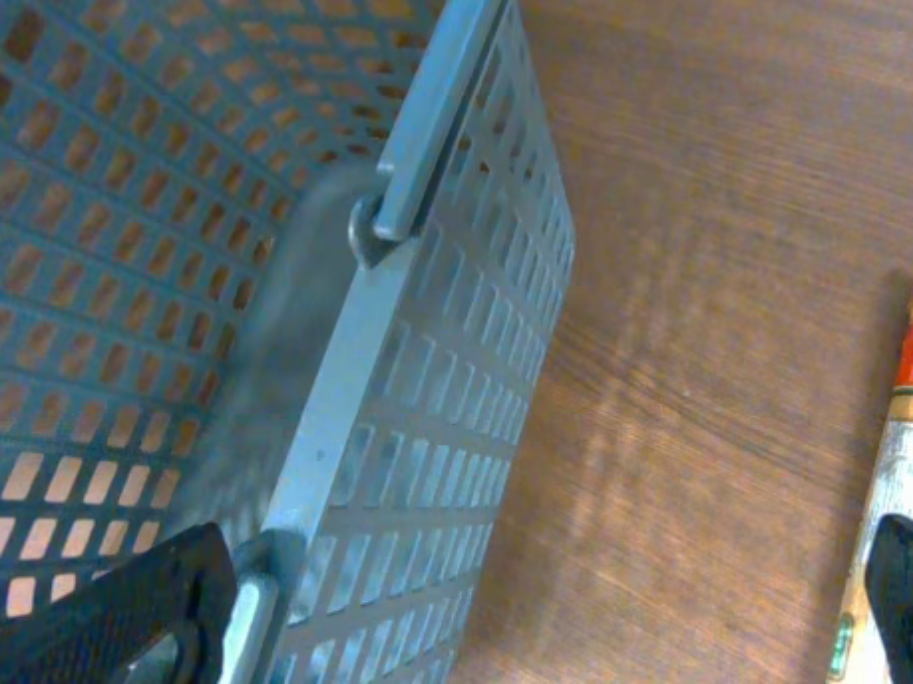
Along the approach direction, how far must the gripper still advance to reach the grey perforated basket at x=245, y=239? around 14.2 inches
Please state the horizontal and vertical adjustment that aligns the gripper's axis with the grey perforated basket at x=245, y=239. 8.5 inches left, 2.8 inches down
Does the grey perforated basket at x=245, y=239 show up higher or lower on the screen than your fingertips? higher
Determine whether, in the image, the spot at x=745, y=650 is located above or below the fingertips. below
